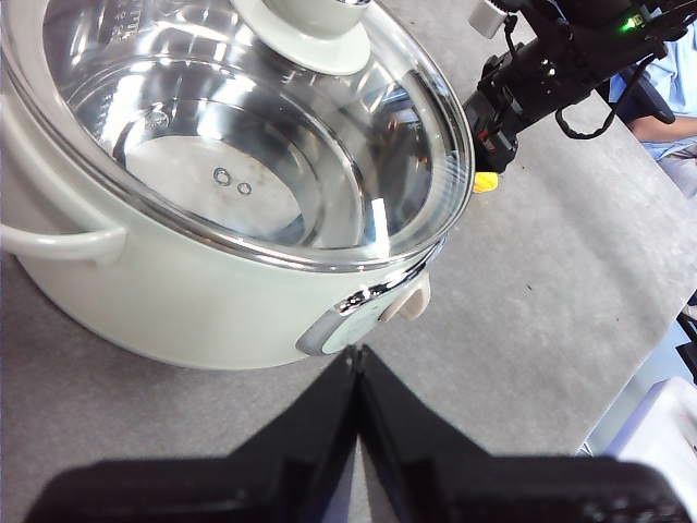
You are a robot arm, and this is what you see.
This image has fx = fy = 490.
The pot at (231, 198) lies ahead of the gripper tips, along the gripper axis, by 22.2 centimeters.
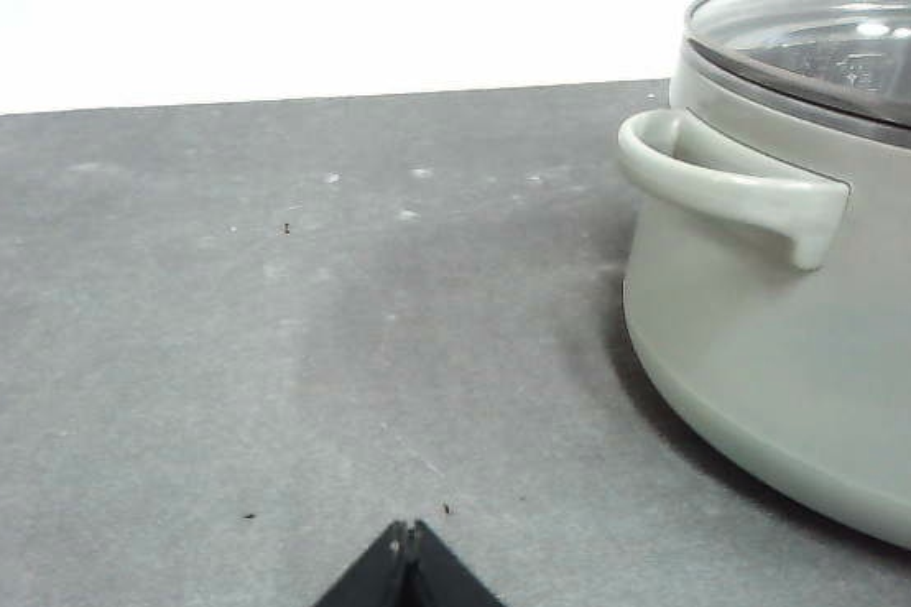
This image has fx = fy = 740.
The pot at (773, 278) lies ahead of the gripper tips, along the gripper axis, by 10.4 centimeters.
